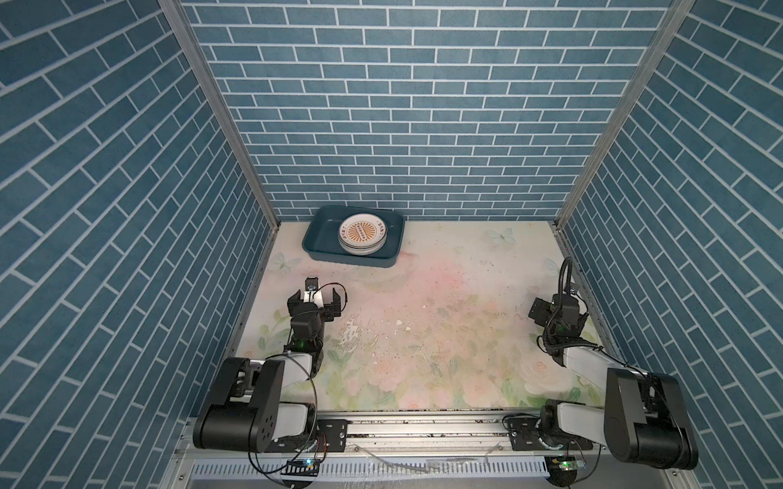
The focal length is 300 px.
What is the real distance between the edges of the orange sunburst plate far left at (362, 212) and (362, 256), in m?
0.19
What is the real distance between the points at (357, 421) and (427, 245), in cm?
64.2
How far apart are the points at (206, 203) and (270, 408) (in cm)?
65.9
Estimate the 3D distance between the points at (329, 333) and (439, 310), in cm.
35.5
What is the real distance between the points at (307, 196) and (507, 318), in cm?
87.2
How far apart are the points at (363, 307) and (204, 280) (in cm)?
46.6
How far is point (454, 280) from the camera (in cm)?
106.5
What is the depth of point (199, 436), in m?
0.42
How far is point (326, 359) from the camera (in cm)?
88.6
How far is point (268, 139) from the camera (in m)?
1.00
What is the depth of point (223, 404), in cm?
43.9
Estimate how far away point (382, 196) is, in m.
1.19
